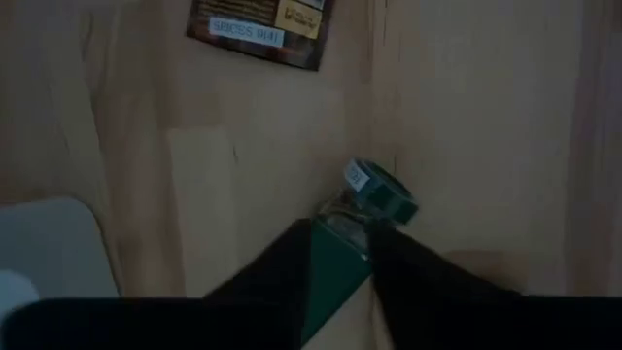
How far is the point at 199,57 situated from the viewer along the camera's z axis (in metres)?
0.198

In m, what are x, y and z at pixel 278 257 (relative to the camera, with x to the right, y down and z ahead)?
(-0.008, 0.019, 0.076)

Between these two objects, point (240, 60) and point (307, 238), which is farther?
point (240, 60)

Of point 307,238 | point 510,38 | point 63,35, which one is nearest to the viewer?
point 307,238

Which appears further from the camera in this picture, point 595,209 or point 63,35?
point 63,35

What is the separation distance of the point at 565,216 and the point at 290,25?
0.631 feet

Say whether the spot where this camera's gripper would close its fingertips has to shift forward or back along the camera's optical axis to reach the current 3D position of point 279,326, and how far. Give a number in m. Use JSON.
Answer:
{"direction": "back", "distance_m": 0.054}

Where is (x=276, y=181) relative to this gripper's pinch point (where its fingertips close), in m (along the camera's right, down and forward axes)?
(-0.034, -0.016, 0.096)

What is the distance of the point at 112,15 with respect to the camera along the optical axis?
201 mm

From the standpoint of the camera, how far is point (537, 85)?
0.173 meters

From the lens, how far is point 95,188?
0.226 metres

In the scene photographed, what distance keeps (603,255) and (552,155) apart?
68 mm

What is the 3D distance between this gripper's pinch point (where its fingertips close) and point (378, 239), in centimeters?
2.0

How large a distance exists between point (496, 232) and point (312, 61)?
0.492 feet

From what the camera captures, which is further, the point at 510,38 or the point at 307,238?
the point at 510,38

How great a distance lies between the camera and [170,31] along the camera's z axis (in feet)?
0.646

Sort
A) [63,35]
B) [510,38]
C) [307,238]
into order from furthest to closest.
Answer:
[63,35] → [510,38] → [307,238]

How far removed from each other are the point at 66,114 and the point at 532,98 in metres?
0.297

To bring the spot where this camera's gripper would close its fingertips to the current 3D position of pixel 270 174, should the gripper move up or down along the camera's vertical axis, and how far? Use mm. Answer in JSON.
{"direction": "up", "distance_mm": 20}

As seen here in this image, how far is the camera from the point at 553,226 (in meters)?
0.185

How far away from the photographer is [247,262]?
0.219 meters

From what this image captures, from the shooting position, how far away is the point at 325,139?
195 mm

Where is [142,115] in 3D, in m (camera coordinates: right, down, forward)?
(-0.114, -0.042, 0.210)

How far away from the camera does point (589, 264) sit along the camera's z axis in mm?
186

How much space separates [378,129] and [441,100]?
0.128ft

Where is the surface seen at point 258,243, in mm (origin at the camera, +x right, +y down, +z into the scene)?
(-37, 45, 215)

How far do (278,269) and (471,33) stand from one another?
6.77 inches
